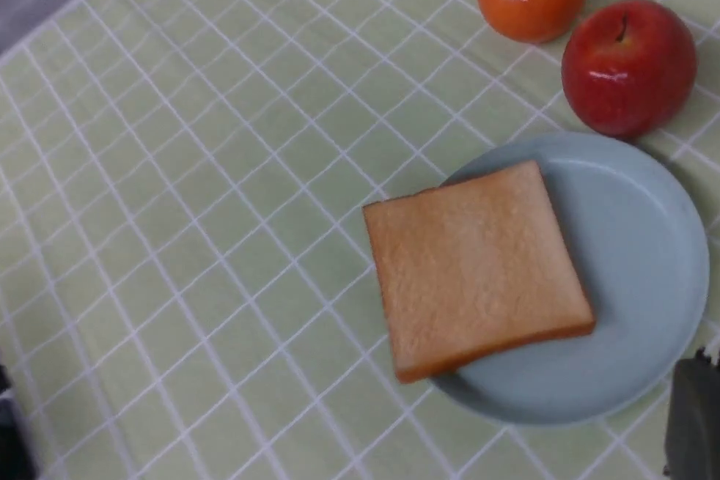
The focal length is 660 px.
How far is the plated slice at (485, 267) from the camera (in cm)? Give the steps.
Real size ≈ 11.8 cm
Edge pixels: (381, 296), (565, 245)
Size in pixels = √((565 − 381)² + (296 − 245)²) = 191 px
Distance from the camera = focal length × real size / size in pixels = 660 × 11.8 / 191 = 40.8 cm
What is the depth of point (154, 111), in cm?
65.3
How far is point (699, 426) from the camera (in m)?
0.090
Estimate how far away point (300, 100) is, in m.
0.592
